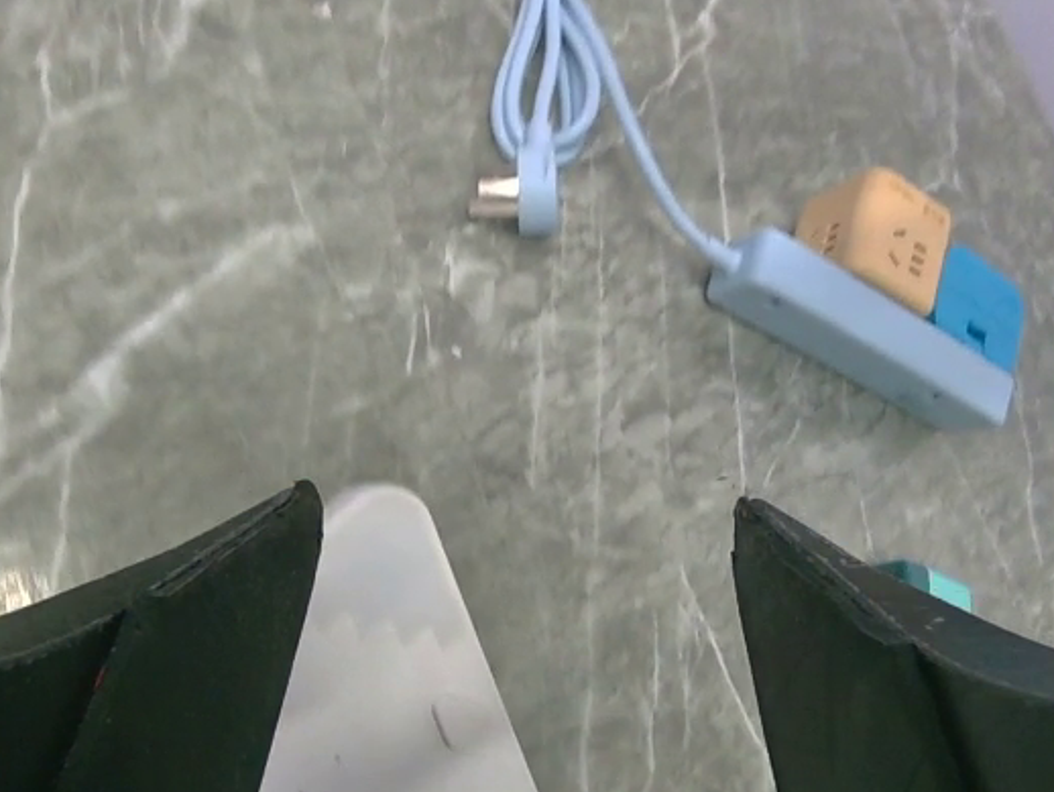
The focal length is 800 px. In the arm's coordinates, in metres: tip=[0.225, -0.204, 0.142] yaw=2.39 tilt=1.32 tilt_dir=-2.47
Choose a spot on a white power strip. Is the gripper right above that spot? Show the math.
White power strip: at (387, 738)
Going straight down, the gripper lands at: (378, 588)
Offset right in the picture ≈ 0.009 m
Offset up in the picture ≈ -0.038 m
Picture right, in the arm's axes = (cos(yaw), sin(yaw)) = (cos(2.39), sin(2.39)) = (-0.731, 0.683)
Picture up, in the arm's axes = (-sin(yaw), cos(yaw)) = (-0.683, -0.731)
Move = offset right × picture right + offset up × picture up = 0.009 × (-0.731, 0.683) + (-0.038) × (-0.683, -0.731) = (0.019, 0.034) m
Goal = tip + move = (0.225, -0.204) + (0.019, 0.034) = (0.244, -0.170) m
Length of the move = √(0.019² + 0.034²) = 0.039 m
Lined up (within 0.02 m)? 0.039 ≥ 0.02, so no
